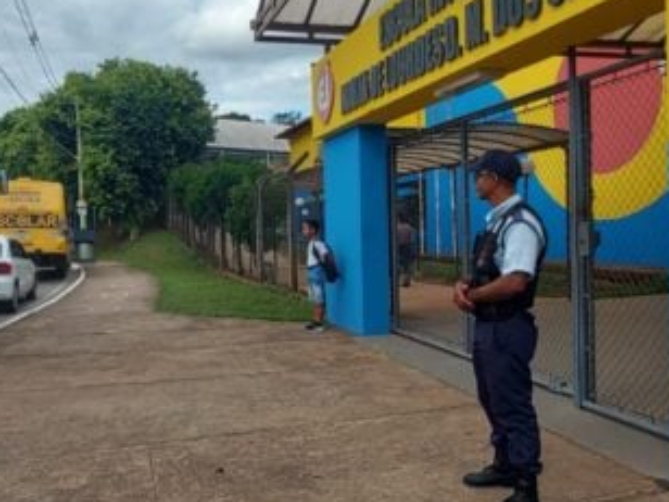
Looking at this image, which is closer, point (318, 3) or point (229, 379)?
point (229, 379)

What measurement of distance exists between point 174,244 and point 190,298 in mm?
17558

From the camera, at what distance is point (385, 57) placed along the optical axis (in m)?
8.31

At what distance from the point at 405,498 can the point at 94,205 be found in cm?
3117

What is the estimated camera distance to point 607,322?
1040 centimetres

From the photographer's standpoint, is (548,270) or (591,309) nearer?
(591,309)

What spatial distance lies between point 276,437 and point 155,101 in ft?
103

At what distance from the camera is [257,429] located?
5514mm

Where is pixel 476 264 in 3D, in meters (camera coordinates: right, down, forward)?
(0.74, 0.06, 3.99)

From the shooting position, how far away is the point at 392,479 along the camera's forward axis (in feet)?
14.6

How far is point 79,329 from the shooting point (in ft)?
36.1

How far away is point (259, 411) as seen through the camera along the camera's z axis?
6005 mm

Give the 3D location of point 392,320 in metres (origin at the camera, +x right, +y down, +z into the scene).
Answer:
(0.72, 0.88, 9.80)

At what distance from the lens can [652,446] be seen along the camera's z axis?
4.96 m

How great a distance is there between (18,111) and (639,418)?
40802 millimetres

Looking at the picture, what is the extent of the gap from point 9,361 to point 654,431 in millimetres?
6693

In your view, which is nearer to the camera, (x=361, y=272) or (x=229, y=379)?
(x=229, y=379)

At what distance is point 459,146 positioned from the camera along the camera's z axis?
363 inches

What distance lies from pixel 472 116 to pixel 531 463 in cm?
418

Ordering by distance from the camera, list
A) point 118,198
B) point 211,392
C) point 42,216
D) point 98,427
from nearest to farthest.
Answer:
1. point 98,427
2. point 211,392
3. point 42,216
4. point 118,198

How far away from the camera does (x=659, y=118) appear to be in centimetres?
1248

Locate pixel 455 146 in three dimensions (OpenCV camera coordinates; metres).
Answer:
(1.48, -1.30, 9.43)

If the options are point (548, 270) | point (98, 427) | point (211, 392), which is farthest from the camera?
point (548, 270)
